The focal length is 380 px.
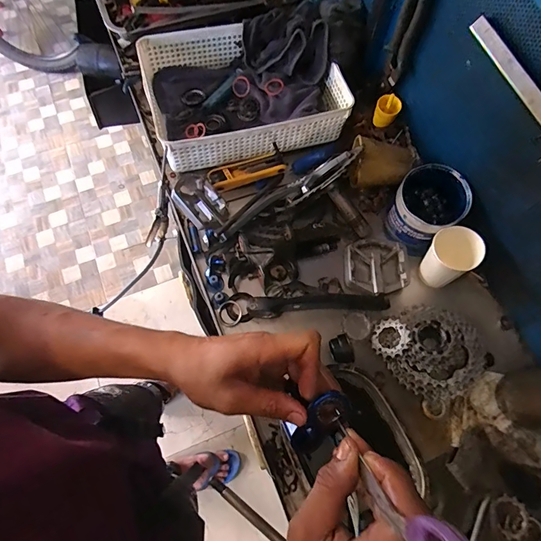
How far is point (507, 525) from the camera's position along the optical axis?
1.614 feet

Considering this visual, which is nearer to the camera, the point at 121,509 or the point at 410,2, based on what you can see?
the point at 121,509

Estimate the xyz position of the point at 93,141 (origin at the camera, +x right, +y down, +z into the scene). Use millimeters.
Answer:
(-783, -570, 1675)

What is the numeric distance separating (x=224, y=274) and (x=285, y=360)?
1.031 feet

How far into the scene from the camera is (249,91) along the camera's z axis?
692 mm

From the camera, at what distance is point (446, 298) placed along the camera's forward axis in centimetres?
61.0

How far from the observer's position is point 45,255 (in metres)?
1.519

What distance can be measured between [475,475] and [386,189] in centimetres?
44.0

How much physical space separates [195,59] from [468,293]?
638 mm

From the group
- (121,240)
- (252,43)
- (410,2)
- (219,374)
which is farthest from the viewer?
(121,240)

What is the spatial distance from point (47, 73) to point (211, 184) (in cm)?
169.7

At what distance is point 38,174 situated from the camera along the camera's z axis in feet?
5.377

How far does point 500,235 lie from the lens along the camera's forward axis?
55.3cm

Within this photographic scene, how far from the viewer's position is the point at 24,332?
0.345m

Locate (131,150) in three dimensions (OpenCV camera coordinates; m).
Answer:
(-0.618, -0.530, 1.682)

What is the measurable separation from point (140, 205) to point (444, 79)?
129.0 cm

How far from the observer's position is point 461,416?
0.539 m

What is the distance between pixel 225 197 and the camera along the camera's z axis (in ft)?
2.181

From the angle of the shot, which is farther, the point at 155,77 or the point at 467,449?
the point at 155,77

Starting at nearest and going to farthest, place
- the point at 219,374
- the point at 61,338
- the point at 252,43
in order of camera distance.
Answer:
the point at 219,374
the point at 61,338
the point at 252,43

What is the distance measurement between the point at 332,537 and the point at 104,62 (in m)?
0.961

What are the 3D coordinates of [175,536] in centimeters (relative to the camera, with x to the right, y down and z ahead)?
(-11.3, 31.6, 45.0)
